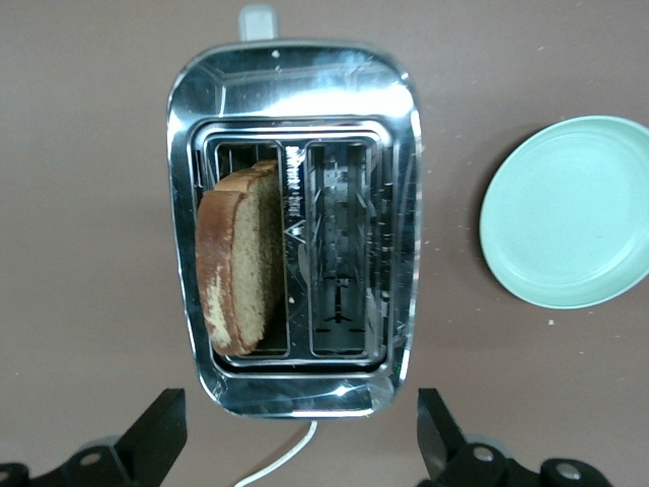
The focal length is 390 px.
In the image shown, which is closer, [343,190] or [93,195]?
[343,190]

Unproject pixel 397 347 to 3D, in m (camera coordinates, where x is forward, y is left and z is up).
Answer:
(0.261, -0.046, -0.066)

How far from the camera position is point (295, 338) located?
10.23 inches

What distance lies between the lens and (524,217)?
0.411 meters

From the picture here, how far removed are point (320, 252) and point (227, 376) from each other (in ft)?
0.347

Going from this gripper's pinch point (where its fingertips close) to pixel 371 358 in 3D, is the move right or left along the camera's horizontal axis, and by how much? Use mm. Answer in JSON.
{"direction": "right", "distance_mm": 40}

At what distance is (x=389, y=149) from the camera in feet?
0.740

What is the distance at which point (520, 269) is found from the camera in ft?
1.386

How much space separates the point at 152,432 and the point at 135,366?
0.401 metres

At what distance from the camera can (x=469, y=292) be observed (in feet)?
1.450

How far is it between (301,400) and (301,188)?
146 mm

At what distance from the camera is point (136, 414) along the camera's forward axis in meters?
0.490

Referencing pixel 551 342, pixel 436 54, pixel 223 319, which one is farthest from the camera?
pixel 551 342

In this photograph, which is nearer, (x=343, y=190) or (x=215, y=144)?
(x=215, y=144)

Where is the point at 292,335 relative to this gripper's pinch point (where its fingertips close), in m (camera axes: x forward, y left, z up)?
(0.095, 0.013, 0.005)

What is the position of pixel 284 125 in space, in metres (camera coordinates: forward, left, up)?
(0.220, 0.024, 0.069)

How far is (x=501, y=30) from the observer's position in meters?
0.371

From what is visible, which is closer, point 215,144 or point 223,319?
point 223,319

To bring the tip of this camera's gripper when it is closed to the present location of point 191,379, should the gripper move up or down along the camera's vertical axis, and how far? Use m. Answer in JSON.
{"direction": "down", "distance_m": 0.098}

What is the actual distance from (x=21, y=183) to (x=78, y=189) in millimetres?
60

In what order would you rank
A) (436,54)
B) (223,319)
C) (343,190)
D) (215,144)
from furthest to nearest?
(436,54) > (343,190) > (215,144) > (223,319)

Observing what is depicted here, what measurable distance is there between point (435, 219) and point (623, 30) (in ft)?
0.805

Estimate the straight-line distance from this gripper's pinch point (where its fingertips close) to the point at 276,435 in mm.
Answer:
381

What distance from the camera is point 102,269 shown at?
1.439 feet

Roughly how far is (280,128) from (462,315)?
0.325 metres

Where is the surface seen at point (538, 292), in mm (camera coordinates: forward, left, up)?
(423, -229, -48)

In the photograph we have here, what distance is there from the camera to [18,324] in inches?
18.04
